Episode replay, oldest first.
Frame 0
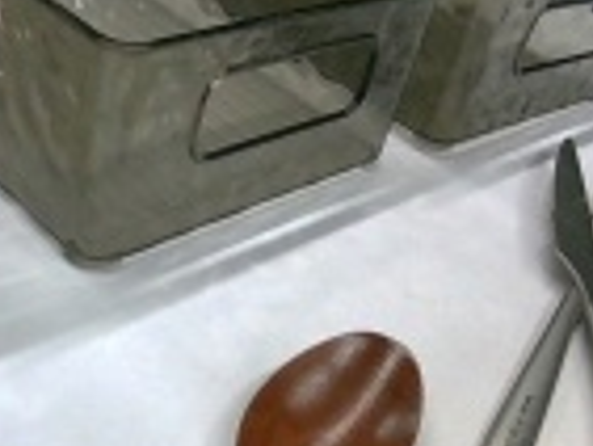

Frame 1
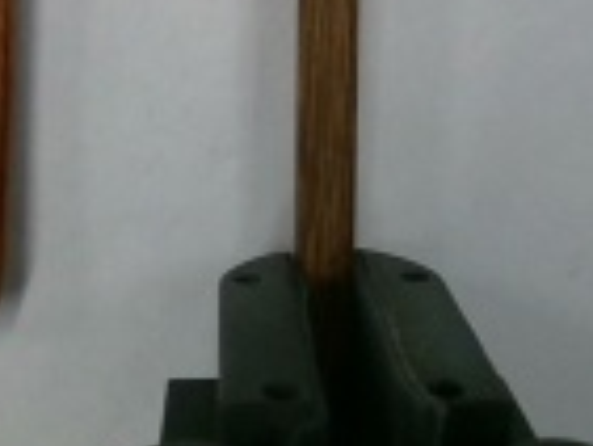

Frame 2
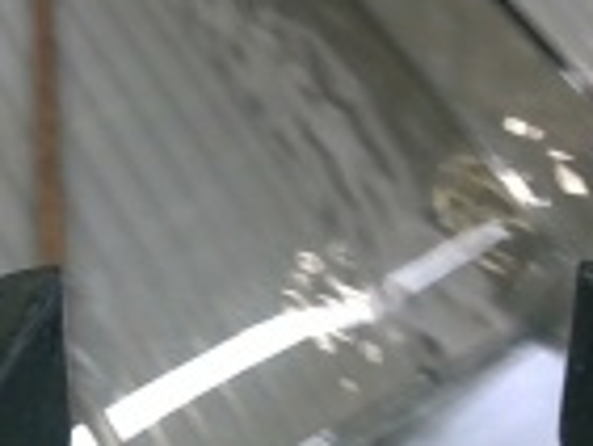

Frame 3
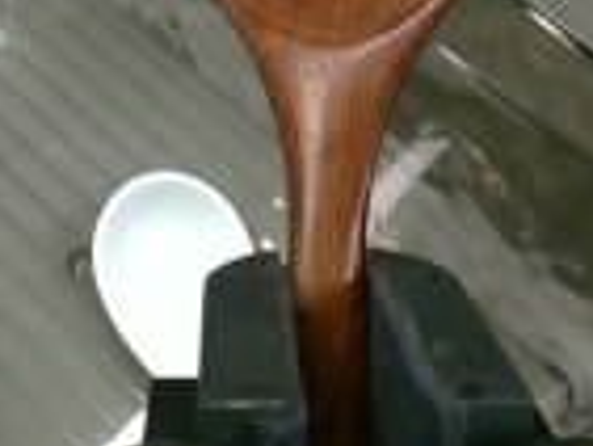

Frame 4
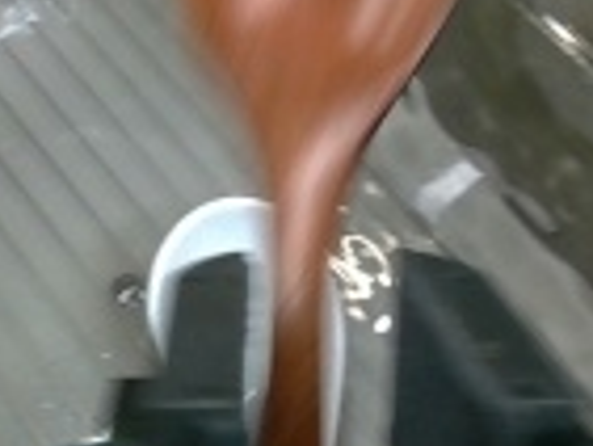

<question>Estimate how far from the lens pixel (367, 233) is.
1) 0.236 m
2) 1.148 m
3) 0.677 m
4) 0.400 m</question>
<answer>1</answer>
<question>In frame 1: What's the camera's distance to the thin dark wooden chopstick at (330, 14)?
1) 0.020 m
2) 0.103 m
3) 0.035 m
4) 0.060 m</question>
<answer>2</answer>
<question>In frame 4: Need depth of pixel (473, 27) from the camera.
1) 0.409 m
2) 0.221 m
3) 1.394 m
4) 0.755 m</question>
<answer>2</answer>
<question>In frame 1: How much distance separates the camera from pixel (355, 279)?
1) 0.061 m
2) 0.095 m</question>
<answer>2</answer>
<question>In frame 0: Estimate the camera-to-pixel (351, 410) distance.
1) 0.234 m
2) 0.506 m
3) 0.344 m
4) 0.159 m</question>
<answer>1</answer>
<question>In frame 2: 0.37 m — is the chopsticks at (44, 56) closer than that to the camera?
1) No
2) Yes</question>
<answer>2</answer>
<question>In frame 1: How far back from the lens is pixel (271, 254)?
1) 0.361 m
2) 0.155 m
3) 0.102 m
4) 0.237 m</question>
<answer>3</answer>
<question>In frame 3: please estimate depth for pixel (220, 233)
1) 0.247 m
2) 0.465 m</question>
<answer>1</answer>
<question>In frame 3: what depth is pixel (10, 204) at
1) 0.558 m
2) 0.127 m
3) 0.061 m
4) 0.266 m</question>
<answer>4</answer>
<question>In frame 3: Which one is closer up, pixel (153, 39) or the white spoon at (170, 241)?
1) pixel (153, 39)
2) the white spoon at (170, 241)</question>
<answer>2</answer>
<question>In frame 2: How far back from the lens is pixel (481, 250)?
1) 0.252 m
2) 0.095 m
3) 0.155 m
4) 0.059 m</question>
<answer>1</answer>
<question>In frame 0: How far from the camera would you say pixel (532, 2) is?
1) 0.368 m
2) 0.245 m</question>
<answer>1</answer>
